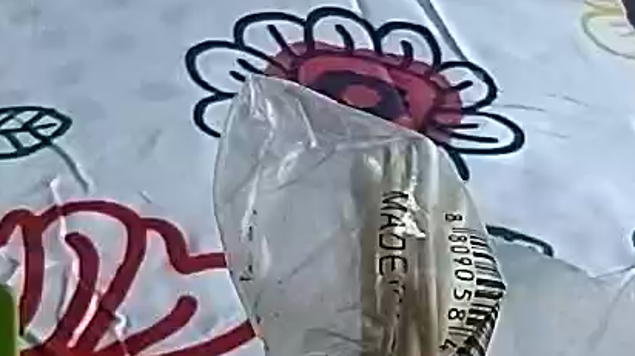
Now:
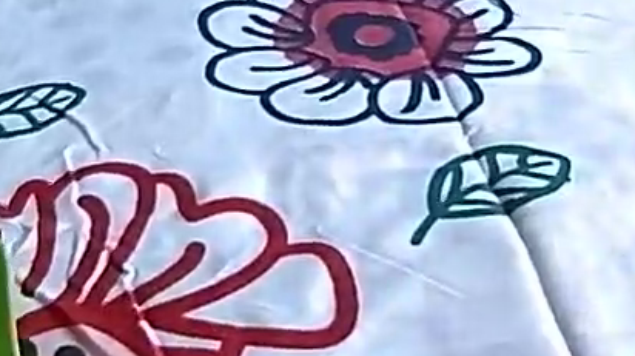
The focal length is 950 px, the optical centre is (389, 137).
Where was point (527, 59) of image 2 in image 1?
[510, 138]
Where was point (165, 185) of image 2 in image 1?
[155, 232]
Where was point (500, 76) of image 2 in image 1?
[484, 153]
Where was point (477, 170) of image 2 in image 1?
hidden
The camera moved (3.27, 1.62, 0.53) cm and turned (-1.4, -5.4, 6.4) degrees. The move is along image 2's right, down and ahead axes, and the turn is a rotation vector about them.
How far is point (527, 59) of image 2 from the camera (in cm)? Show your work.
In image 1: (510, 138)
Lens distortion: small
Without the rotation = (510, 138) rotated by (1.4, 5.4, -6.4) degrees = (600, 96)
Shift in x = 600 − 527 = 73 px
Pixels from centre = 600 − 389 = 211 px
Depth = (focal length × move right − pixels from centre × move ahead) / shift = (950 × 3.27 − 211 × 0.53) / 73 = (3106.5 − 111.83) / 73 = 2994.67 / 73 = 41.0 cm
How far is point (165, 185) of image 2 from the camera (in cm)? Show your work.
In image 1: (155, 232)
Lens distortion: small
Without the rotation = (155, 232) rotated by (1.4, 5.4, -6.4) degrees = (259, 227)
Shift in x = 259 − 165 = 94 px
Pixels from centre = 259 − 389 = -130 px
Depth = (focal length × move right − pixels from centre × move ahead) / shift = (950 × 3.27 − (-130) × 0.53) / 94 = (3106.5 − (-68.9)) / 94 = 3175.4 / 94 = 33.8 cm
